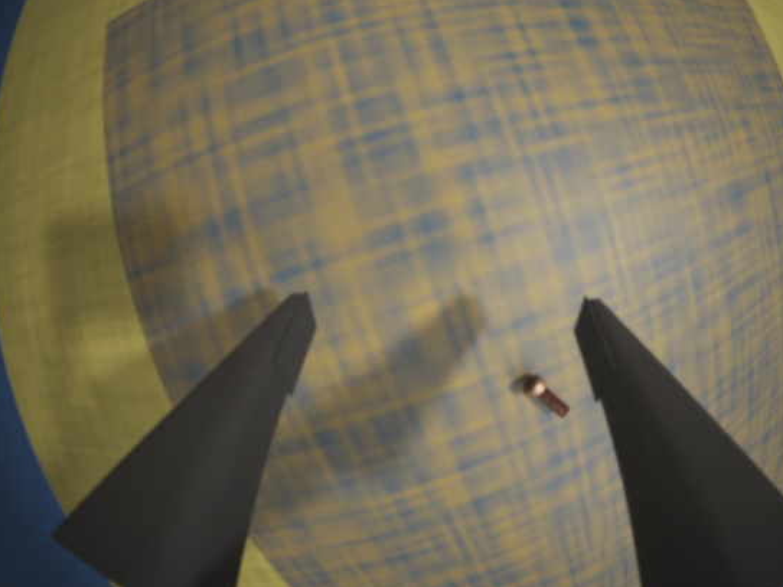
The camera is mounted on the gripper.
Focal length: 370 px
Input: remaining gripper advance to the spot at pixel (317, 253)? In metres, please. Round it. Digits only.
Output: 0.02
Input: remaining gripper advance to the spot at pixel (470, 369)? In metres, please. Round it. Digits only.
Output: 0.01
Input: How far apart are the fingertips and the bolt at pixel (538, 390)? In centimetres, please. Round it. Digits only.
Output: 5
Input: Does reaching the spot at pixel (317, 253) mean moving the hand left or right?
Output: left
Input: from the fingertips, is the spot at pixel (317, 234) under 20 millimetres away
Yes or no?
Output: No
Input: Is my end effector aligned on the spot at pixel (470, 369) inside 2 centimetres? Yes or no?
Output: No
